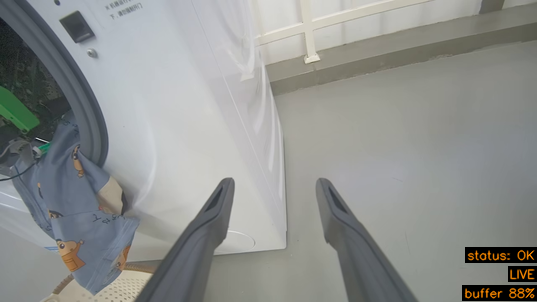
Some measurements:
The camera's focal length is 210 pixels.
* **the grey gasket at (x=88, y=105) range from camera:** 21 centimeters
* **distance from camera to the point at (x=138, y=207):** 30 centimeters
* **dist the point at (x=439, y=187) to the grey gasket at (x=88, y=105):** 60 centimeters
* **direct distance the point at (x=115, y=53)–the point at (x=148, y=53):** 4 centimeters
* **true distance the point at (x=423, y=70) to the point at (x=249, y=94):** 76 centimeters
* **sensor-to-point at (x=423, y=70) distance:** 74 centimeters
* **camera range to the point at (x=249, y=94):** 32 centimeters
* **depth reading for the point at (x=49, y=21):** 16 centimeters
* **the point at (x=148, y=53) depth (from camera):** 16 centimeters
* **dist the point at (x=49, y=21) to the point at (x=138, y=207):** 24 centimeters
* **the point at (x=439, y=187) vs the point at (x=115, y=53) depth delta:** 24 centimeters
